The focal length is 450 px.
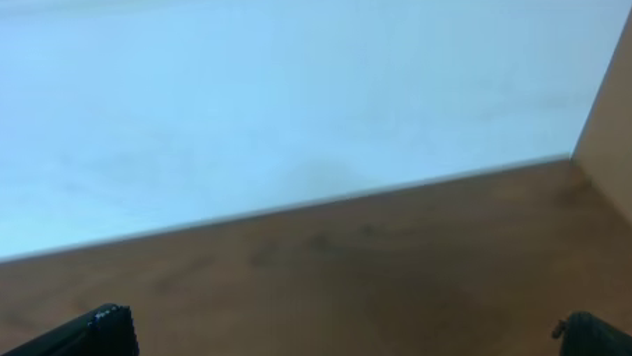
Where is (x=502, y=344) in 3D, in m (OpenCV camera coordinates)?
(0.222, 0.197, 0.522)

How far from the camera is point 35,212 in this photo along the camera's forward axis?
2.117 feet

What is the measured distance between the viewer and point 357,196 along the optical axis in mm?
724

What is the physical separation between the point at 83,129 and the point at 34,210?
6.39 inches

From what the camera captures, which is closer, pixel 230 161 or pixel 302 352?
pixel 302 352

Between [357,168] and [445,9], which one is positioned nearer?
[445,9]

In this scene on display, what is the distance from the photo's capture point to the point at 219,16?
50.3 centimetres

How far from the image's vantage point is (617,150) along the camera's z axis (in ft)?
2.086

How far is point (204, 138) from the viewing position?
1.993 feet

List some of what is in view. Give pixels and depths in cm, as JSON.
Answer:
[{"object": "white wall", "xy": [249, 83], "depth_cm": 56.4}]

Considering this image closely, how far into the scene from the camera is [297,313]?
22.90 inches

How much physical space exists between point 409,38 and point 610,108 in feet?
1.099

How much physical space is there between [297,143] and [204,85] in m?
0.151

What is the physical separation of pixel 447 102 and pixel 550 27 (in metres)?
0.163

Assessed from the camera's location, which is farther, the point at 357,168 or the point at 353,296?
the point at 357,168

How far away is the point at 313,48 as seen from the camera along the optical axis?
1.790 feet

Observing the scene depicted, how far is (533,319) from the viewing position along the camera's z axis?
54.0cm

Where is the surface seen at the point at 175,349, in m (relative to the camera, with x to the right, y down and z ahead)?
(-0.172, 0.210, 0.563)
